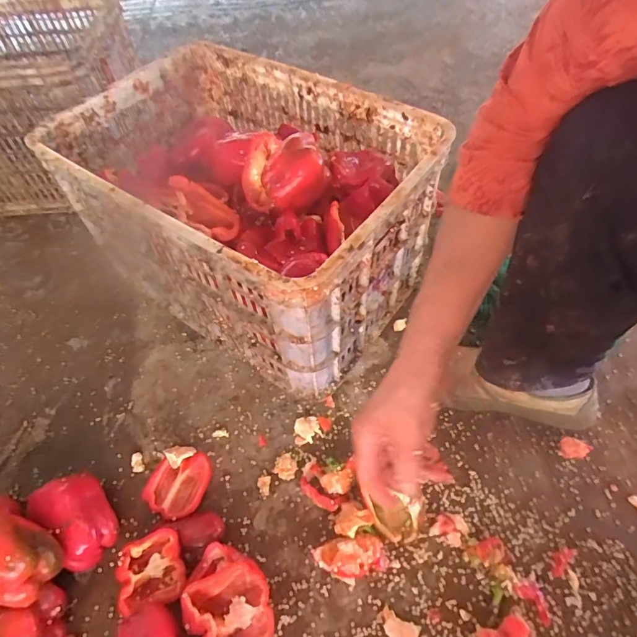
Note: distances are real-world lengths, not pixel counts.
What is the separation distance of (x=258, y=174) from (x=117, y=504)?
0.493 m

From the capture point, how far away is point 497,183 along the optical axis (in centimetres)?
35.1

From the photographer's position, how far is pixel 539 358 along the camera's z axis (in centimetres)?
51.0

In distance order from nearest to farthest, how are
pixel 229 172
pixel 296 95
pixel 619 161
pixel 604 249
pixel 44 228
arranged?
pixel 619 161
pixel 604 249
pixel 229 172
pixel 296 95
pixel 44 228

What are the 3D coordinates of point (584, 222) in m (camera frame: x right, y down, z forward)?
(0.183, -0.066, 0.302)

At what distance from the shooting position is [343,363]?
69.1 cm

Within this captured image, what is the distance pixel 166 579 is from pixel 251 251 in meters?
0.418

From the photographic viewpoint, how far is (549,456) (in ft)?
2.019

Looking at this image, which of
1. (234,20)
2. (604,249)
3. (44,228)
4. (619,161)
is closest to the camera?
(619,161)

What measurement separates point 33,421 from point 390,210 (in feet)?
2.019

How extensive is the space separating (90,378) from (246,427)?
276mm

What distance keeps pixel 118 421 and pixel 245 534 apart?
263 millimetres

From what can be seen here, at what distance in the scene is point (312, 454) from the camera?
629 mm

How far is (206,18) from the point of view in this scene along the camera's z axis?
1.469 metres

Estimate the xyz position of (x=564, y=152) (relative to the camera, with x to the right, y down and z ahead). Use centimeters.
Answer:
(17.0, -11.5, 30.3)

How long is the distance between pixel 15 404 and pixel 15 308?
19.6cm

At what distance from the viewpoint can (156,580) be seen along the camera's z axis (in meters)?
0.533

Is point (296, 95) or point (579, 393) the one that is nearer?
point (579, 393)

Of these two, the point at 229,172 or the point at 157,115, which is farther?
the point at 157,115

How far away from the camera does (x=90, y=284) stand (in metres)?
0.843

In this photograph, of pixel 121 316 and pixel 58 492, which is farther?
pixel 121 316

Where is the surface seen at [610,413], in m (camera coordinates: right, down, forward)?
(0.434, 0.141, 0.652)

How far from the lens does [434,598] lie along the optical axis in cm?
52.3
